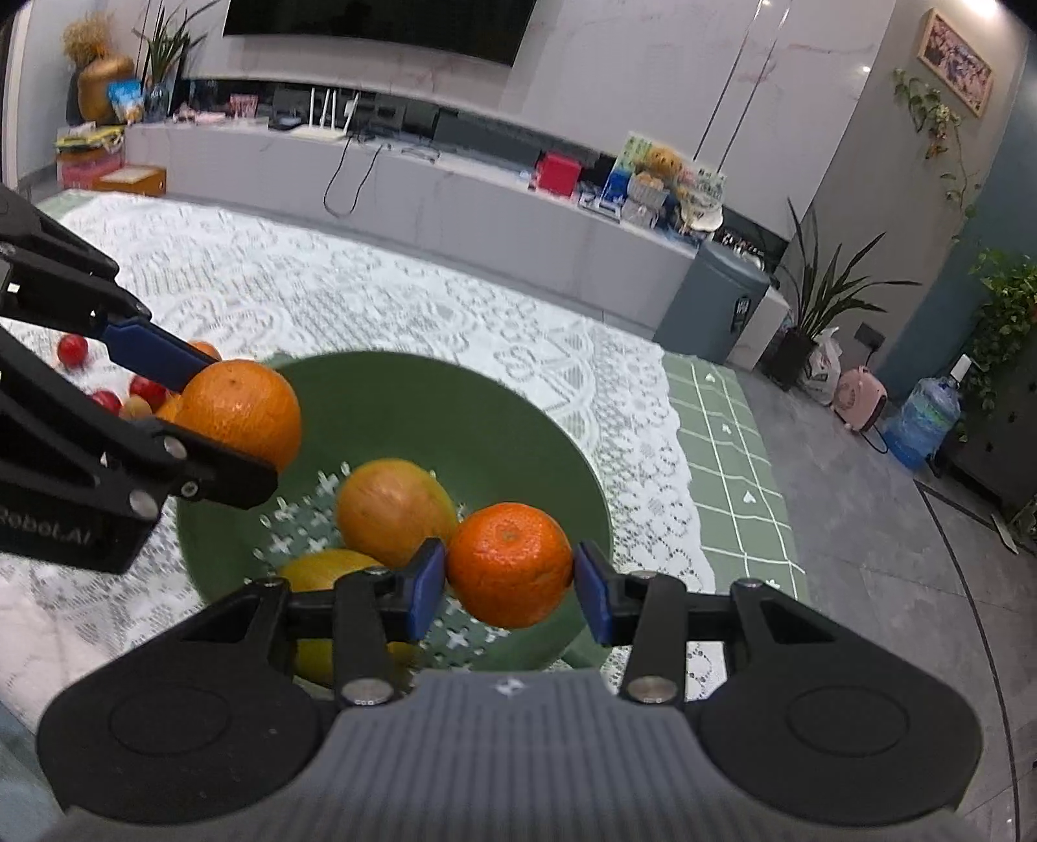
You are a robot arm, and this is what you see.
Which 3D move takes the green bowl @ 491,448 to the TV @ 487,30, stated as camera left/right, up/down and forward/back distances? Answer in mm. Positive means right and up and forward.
[-66, 1333, 891]
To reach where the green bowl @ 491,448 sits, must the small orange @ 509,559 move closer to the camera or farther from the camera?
farther
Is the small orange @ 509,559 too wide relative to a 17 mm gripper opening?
Yes.
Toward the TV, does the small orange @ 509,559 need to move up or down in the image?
up
